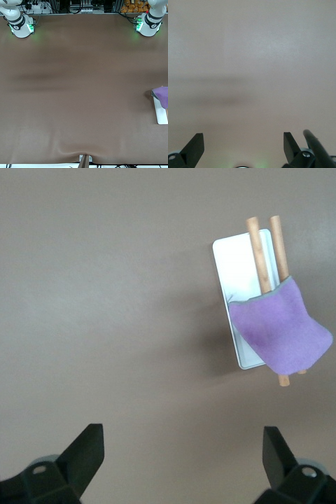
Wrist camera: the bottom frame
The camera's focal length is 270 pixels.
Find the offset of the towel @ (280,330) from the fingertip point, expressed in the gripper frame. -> 120 mm to the right / 55 mm up / 221 mm forward
